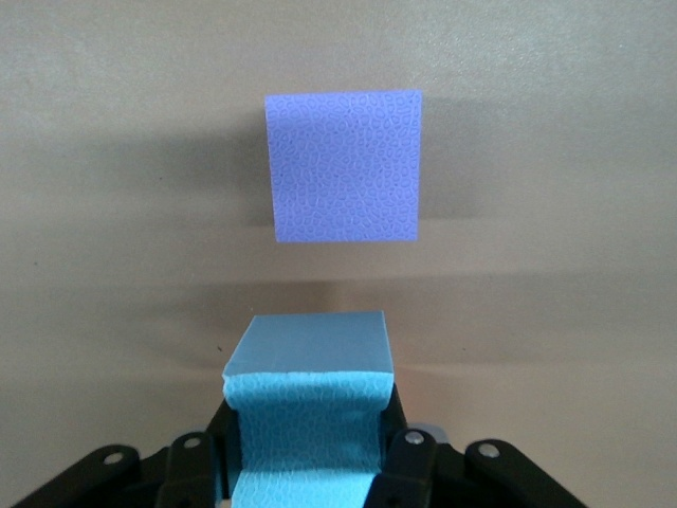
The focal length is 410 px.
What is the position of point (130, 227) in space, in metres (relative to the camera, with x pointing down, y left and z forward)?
(-0.017, 0.126, 0.244)

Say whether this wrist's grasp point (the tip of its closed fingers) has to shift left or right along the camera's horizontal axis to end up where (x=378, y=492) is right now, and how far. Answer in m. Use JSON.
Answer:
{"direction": "right", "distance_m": 0.019}

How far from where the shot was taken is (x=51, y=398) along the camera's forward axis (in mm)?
295

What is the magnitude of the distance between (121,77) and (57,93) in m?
0.038

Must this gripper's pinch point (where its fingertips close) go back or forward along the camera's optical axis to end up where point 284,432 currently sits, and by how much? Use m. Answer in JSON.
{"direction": "back", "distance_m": 0.028}

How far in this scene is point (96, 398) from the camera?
0.293m

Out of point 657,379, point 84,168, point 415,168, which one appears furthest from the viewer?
point 657,379

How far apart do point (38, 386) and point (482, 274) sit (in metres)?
0.317

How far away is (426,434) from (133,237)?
0.682 ft

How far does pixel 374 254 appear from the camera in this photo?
9.48 inches

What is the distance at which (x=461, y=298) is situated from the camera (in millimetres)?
247

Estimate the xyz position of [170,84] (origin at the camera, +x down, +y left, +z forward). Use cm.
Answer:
(-9.1, 9.0, 21.5)

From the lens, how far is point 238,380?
13.4 centimetres

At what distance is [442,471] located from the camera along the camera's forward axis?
0.107 meters

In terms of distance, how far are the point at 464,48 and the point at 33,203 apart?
25.9 centimetres

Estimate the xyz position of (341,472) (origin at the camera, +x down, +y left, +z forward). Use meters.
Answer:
(0.073, 0.000, 0.137)

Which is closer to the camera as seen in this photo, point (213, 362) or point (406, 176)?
point (406, 176)

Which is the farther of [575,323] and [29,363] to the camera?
[29,363]

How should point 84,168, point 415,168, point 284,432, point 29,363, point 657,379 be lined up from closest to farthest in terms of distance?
point 284,432 < point 415,168 < point 84,168 < point 657,379 < point 29,363

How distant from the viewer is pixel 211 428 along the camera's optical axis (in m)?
0.126

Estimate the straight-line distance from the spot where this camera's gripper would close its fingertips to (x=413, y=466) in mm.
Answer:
68

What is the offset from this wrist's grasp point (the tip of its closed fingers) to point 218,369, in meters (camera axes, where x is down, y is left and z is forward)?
(0.018, 0.072, 0.113)

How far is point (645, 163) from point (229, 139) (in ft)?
0.729

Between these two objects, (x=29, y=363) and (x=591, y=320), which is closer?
(x=591, y=320)

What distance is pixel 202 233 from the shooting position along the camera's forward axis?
243mm

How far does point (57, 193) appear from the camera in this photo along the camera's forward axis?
9.44 inches

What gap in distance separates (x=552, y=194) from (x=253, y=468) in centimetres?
19.8
